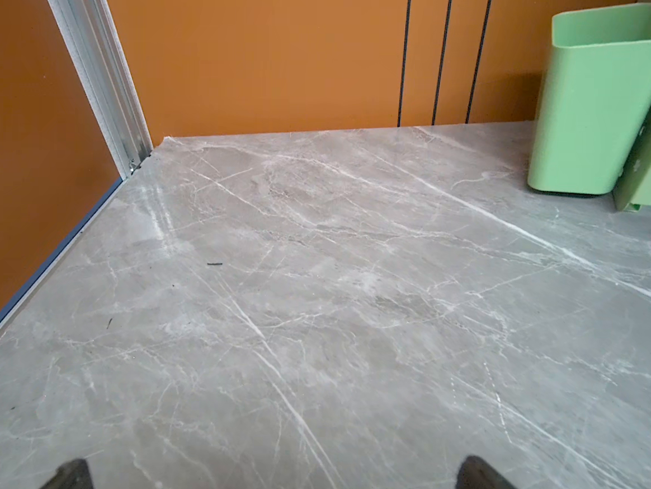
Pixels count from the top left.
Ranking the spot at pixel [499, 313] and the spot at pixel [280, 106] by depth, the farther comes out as the spot at pixel [280, 106].
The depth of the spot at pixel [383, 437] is 7.2 inches.
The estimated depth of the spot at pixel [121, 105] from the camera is 17.3 inches.
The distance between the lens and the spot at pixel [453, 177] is 14.1 inches.
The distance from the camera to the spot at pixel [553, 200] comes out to 12.7 inches.
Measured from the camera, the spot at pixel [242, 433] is 7.2 inches away.
